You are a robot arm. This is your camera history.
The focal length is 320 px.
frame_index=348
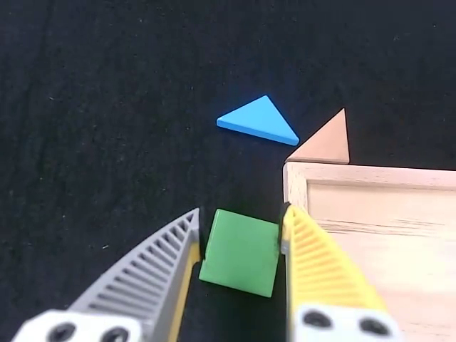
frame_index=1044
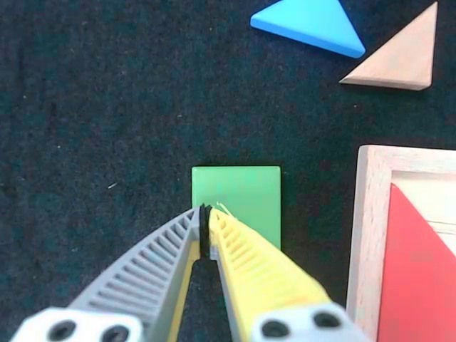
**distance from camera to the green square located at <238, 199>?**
12.8 cm

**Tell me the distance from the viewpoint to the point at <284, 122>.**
13.4 cm

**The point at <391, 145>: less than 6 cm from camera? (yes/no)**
No

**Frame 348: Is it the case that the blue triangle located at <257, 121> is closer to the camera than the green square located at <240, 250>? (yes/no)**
No

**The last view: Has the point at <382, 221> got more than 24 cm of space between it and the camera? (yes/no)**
No

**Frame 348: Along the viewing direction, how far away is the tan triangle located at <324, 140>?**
17.8 cm

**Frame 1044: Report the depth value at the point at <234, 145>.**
13.3 cm

